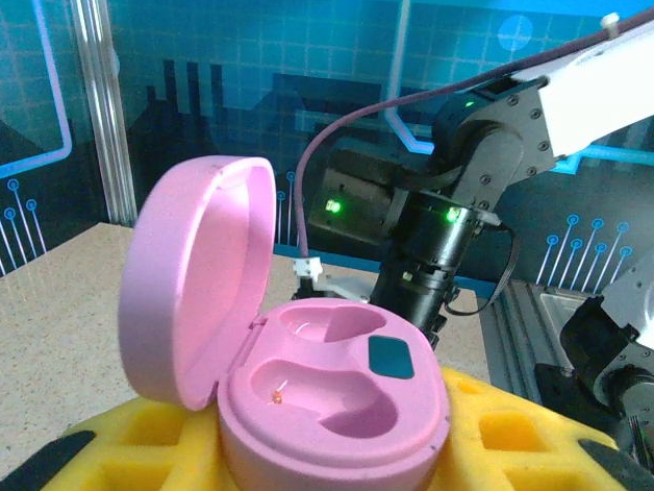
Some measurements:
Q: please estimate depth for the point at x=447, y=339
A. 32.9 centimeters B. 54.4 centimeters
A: B
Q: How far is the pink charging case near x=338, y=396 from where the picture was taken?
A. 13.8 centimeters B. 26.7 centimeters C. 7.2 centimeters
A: C
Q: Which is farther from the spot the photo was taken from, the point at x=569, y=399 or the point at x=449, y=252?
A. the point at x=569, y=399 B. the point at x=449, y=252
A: A
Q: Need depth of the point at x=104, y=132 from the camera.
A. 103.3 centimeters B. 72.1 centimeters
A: B
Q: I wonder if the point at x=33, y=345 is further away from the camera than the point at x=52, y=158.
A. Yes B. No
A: B
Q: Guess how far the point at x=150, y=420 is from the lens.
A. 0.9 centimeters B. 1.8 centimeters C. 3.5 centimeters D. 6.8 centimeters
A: D
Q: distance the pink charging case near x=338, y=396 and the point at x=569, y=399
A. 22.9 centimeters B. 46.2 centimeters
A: B
